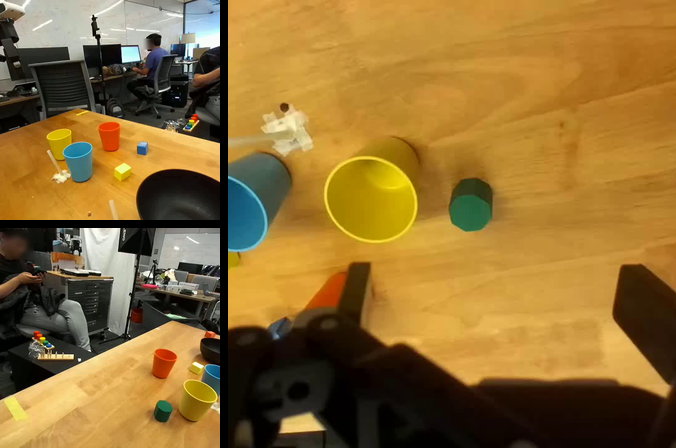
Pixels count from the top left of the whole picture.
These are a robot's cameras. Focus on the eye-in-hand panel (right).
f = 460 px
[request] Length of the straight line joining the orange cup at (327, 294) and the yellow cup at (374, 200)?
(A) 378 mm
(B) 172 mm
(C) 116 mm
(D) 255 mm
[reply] C
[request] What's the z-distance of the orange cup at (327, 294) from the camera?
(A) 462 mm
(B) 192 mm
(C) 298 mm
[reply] A
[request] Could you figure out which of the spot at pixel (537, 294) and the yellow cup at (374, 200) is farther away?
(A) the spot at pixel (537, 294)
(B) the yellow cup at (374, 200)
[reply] A
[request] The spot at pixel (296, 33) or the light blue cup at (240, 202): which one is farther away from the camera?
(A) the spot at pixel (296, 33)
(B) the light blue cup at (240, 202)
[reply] B
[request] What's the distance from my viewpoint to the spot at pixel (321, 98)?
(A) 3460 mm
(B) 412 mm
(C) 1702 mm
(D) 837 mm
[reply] B
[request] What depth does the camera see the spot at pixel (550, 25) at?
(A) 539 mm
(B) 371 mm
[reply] B
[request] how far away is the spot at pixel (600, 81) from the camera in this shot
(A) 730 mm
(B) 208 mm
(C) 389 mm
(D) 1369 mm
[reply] C
